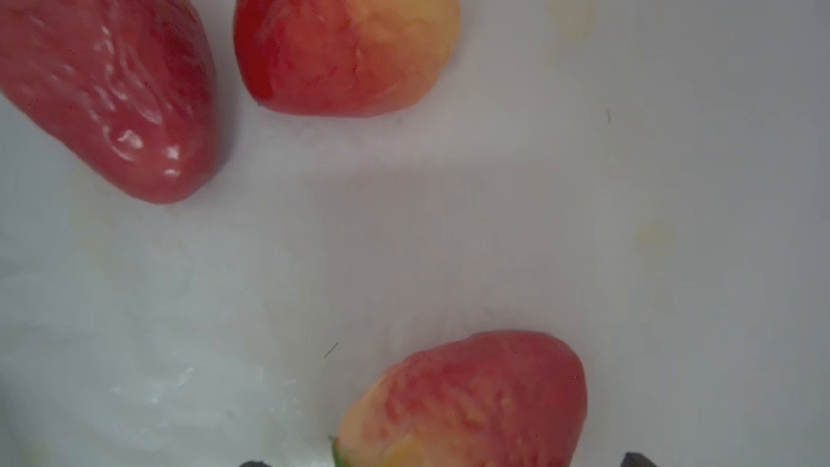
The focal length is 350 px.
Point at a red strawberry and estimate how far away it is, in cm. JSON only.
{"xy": [83, 34], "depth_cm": 8.3}
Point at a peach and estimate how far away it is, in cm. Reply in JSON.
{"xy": [347, 25], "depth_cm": 8.7}
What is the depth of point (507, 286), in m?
0.13
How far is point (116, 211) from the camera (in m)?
0.12
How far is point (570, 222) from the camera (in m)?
0.13
